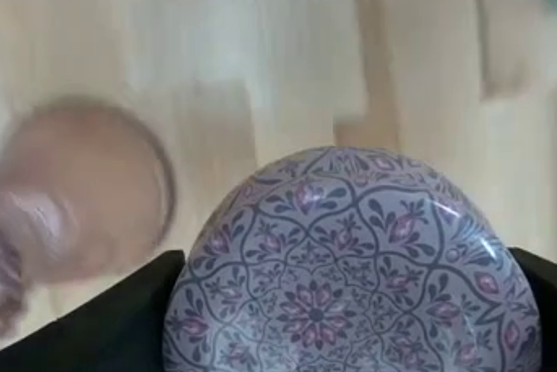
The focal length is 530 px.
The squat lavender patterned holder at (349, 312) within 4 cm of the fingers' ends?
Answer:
Yes.
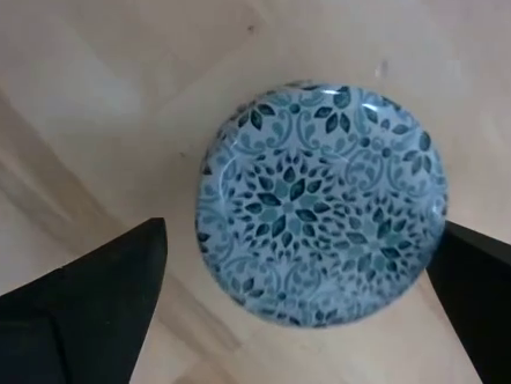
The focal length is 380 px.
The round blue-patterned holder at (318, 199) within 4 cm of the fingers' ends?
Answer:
Yes.
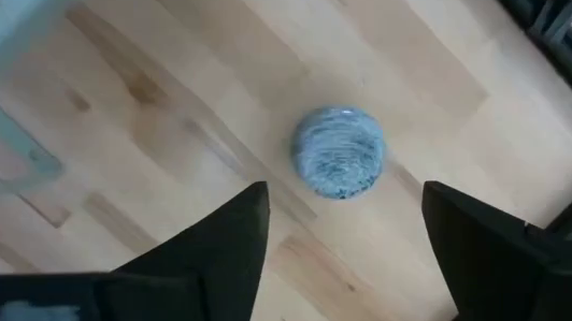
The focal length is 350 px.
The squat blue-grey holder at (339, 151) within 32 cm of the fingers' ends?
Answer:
Yes.
